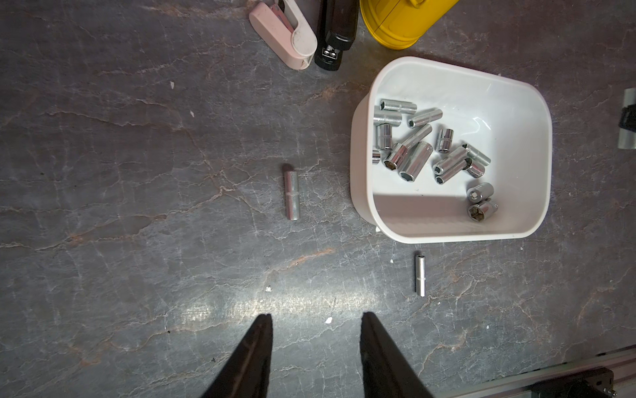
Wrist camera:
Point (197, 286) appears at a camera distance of 22 centimeters.
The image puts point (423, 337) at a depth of 30 centimeters.
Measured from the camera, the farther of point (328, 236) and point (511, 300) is point (511, 300).
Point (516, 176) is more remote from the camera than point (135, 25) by 10 centimeters.
